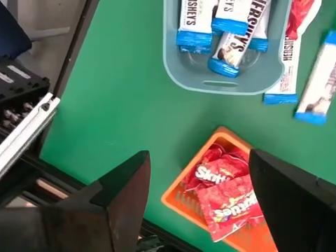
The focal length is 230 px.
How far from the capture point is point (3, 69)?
1.468 feet

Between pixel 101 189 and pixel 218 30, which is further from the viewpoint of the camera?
pixel 218 30

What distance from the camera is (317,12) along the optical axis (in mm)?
215

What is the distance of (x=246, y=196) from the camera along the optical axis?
25.1 centimetres

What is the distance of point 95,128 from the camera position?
311mm

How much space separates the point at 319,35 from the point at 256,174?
0.20 m

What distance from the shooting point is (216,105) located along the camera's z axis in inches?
10.58

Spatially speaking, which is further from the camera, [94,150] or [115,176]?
[94,150]

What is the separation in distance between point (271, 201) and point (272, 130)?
0.667ft

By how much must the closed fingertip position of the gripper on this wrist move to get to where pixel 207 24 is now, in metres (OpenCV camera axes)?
(0.022, -0.111, 0.097)

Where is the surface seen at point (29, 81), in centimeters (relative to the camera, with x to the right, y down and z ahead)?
(-27.4, -8.8, 45.9)

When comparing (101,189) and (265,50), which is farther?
(265,50)

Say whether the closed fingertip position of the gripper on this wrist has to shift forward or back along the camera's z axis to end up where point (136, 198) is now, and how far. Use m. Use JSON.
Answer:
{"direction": "back", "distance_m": 0.026}

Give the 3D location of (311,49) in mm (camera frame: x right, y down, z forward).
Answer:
(148, -78, 228)

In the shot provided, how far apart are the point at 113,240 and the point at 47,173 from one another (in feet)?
1.04

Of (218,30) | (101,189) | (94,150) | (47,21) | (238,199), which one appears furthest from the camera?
(47,21)

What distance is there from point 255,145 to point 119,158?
0.599ft

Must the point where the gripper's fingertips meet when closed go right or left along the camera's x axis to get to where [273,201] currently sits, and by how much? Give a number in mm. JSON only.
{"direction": "right", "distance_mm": 25}

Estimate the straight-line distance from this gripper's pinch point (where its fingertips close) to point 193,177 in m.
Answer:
0.16

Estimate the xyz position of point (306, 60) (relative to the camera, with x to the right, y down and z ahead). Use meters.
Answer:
(0.145, -0.069, 0.232)

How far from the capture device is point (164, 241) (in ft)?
1.12

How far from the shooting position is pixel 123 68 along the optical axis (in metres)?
0.27

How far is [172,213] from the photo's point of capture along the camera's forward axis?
342 mm

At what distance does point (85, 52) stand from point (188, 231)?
0.29 meters

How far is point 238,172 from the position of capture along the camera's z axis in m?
0.25

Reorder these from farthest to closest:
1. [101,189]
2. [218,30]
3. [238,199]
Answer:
[238,199] > [218,30] > [101,189]
